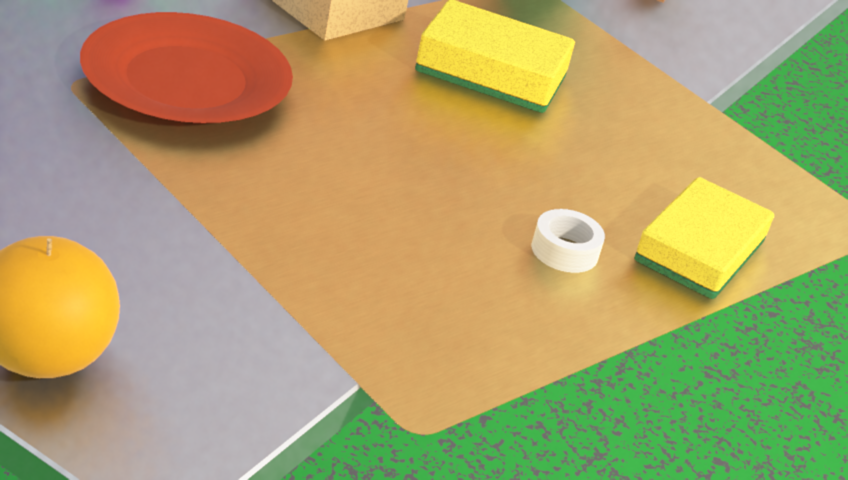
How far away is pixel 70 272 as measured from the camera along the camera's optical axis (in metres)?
0.84

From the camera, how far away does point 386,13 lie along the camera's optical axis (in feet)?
4.19

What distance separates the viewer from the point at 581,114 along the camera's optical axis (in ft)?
4.03

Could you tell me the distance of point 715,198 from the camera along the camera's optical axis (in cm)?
111.2

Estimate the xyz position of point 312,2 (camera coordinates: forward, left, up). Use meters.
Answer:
(1.242, 0.090, 0.192)

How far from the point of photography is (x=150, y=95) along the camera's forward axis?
1.12 meters

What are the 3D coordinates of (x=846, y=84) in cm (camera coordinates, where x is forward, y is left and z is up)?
(345.6, -94.8, 34.9)

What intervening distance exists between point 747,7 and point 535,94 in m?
0.34

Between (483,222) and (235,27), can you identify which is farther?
(235,27)

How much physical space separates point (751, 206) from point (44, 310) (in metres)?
0.53

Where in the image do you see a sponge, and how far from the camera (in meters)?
(704, 237), 1.068 meters

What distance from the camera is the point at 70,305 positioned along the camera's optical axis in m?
0.83

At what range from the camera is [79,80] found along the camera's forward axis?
113.2cm

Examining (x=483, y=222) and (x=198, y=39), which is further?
(x=198, y=39)

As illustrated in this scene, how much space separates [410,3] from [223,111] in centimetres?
27.5

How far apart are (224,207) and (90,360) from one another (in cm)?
20.6

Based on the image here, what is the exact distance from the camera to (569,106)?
123.3 cm

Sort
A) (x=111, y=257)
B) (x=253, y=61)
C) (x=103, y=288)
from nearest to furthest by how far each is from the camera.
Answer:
(x=103, y=288), (x=111, y=257), (x=253, y=61)
